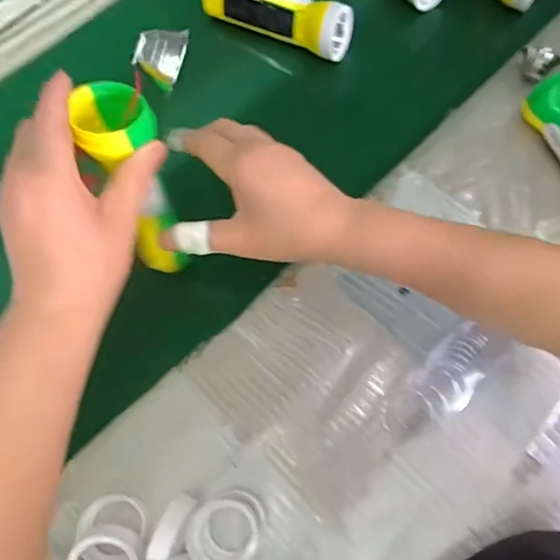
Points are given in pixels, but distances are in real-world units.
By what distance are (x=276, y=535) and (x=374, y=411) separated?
5.08 inches

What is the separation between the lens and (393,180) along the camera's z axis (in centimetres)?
47.5

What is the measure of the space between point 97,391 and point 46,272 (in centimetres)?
25.2

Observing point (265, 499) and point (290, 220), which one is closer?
point (290, 220)

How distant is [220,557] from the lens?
349 millimetres

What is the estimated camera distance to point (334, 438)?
37.9 cm

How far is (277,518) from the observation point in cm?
36.2

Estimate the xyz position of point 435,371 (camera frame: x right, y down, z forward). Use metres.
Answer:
(0.140, 0.083, 0.387)

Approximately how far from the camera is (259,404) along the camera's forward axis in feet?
1.29

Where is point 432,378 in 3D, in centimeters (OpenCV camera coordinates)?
(13.7, 8.9, 38.6)

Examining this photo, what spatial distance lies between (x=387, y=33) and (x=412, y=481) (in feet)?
1.71

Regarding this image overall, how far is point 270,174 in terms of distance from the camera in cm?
31.4

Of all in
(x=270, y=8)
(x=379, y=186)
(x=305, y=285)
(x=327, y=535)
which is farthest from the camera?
(x=270, y=8)

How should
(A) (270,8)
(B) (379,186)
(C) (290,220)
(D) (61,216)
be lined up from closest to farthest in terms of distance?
(D) (61,216), (C) (290,220), (B) (379,186), (A) (270,8)

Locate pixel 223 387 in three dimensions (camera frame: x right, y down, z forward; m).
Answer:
(-0.048, 0.097, 0.406)

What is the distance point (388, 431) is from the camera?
375mm

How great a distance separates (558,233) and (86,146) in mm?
420

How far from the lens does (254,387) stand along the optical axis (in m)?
0.40

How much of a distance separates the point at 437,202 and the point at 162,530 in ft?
1.25

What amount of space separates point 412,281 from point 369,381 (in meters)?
0.12

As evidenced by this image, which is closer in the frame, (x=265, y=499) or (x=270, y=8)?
(x=265, y=499)

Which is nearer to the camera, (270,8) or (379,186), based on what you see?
(379,186)

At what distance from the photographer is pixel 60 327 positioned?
0.888ft
